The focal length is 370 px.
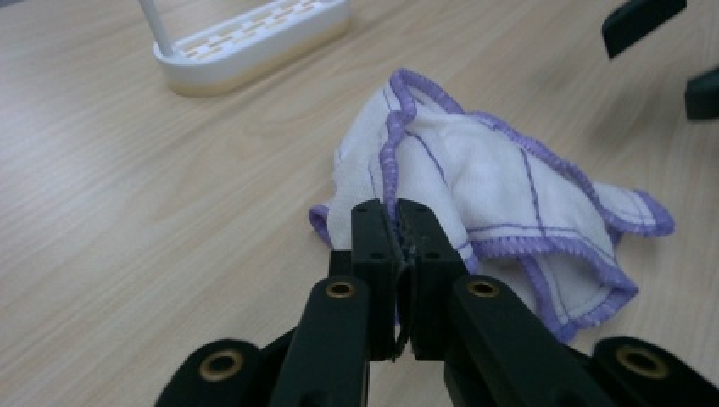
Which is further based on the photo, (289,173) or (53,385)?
(289,173)

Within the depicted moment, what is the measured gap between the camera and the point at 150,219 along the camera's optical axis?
188mm

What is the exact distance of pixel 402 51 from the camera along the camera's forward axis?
0.965ft

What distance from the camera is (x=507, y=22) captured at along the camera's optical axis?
1.068ft

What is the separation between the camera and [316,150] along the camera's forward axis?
0.220 m

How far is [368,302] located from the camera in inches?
2.63

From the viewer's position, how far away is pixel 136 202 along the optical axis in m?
0.195

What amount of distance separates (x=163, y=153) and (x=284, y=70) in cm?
10.9

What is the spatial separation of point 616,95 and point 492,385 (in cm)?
27.6

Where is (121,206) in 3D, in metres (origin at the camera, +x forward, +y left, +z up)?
(0.194, 0.126, -0.001)

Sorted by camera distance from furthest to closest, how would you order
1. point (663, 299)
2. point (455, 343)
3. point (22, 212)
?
1. point (22, 212)
2. point (663, 299)
3. point (455, 343)

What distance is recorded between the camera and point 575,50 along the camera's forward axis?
0.966 feet

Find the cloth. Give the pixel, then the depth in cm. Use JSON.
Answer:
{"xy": [499, 185], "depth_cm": 13.4}

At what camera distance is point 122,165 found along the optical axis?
0.701 ft

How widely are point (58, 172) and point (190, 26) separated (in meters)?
0.183

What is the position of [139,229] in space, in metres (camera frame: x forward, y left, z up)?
(0.184, 0.110, -0.013)

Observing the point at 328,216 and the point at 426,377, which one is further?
the point at 328,216
